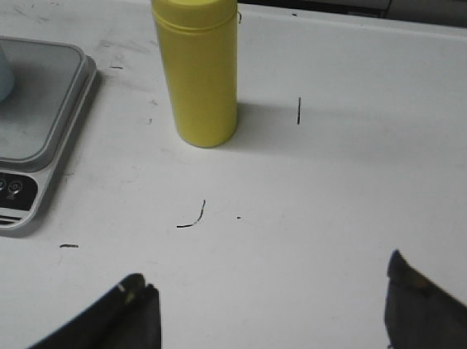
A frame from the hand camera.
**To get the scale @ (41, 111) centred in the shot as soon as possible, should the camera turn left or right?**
left

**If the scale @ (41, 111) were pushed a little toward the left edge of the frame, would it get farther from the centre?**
yes

